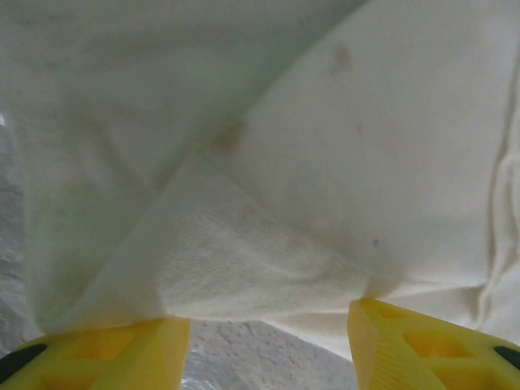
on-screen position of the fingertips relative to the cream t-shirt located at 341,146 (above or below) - below
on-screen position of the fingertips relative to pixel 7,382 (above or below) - above
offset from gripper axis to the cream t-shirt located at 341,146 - right 2.1 cm; up 4.5 cm
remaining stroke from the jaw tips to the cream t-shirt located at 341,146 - 2.0 cm
